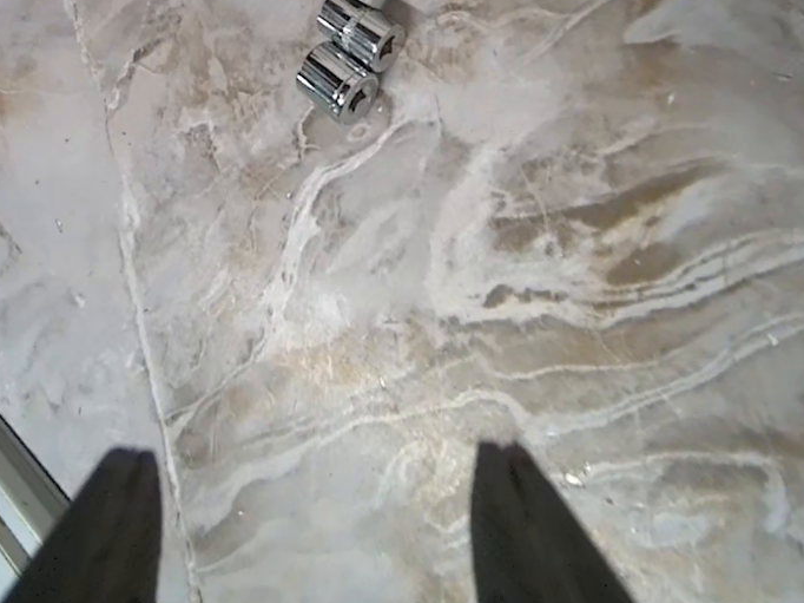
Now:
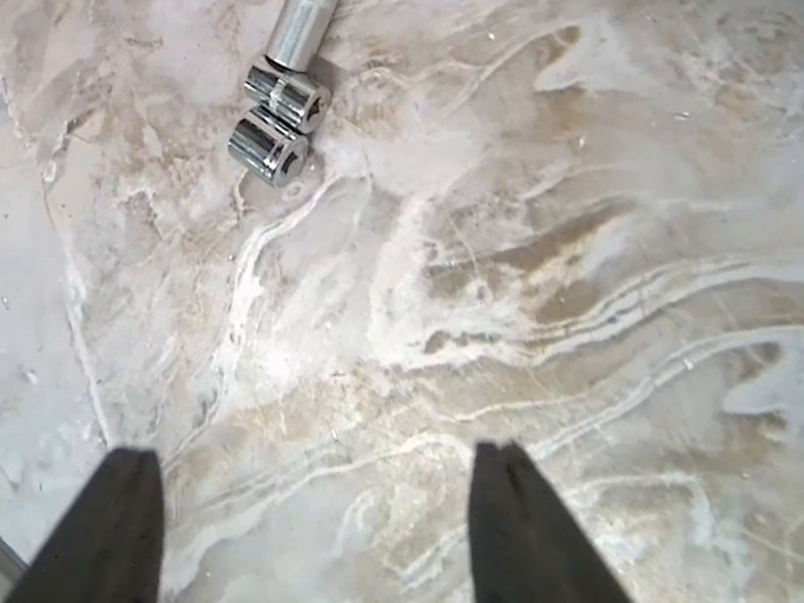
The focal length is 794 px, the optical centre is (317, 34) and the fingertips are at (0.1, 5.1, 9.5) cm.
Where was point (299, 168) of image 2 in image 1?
[367, 108]
